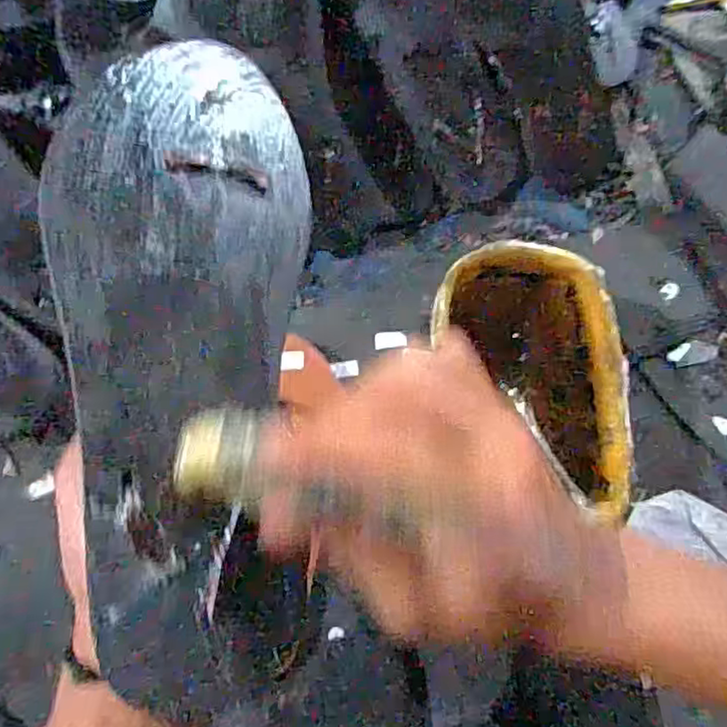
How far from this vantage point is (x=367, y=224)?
0.507 meters

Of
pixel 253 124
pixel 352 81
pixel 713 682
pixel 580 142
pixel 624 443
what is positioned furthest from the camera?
pixel 580 142

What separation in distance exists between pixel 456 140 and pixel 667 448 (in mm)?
302

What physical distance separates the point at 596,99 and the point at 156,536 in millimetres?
485

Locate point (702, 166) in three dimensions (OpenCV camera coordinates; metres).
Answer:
(0.290, -0.168, 0.513)

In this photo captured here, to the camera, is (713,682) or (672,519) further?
(672,519)

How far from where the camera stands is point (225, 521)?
0.751 ft

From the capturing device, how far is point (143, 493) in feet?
0.731

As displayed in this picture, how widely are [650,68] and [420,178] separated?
0.227m

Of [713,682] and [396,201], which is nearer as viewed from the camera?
[713,682]

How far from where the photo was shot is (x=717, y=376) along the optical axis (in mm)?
499

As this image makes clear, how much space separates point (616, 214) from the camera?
0.519 m

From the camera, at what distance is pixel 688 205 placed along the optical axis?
1.685ft

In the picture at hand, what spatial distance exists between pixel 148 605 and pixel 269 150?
17.8 cm

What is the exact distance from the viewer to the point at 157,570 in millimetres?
217

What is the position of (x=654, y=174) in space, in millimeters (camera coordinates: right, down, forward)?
(250, -162, 517)

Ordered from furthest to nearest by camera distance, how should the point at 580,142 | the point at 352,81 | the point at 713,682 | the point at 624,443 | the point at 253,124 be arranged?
the point at 580,142, the point at 352,81, the point at 624,443, the point at 253,124, the point at 713,682

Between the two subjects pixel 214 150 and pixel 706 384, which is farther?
pixel 706 384

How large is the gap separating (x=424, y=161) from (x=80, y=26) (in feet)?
0.854

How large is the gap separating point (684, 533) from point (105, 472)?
1.432 ft

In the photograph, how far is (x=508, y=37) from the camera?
1.573ft

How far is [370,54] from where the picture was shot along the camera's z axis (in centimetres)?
46.5

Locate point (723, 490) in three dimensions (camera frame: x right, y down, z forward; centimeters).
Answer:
(28.3, 9.8, 48.4)
